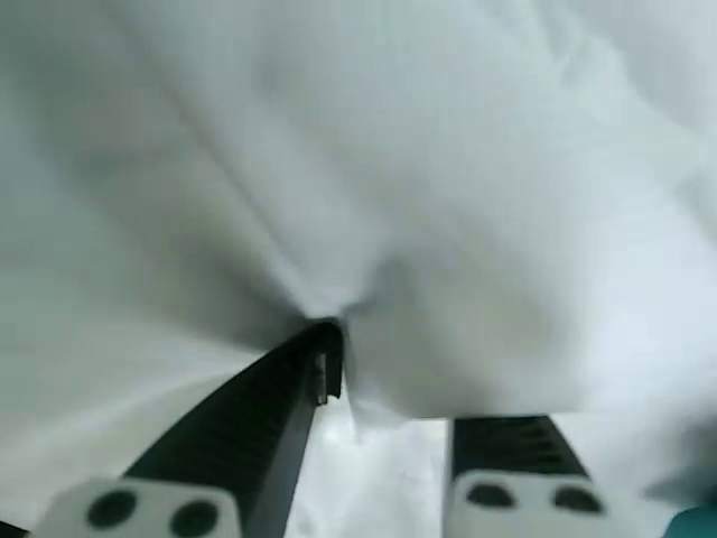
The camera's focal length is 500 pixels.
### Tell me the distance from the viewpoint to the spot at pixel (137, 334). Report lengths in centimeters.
13.1 centimeters.

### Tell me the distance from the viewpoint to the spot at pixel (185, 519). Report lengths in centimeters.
7.2 centimeters.

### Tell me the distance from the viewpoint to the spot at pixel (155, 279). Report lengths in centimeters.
12.1 centimeters.

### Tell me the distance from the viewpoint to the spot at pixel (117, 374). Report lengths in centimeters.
14.3 centimeters.

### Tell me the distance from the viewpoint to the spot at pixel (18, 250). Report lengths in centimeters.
11.0 centimeters.

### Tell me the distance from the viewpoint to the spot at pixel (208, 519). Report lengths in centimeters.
7.2 centimeters.

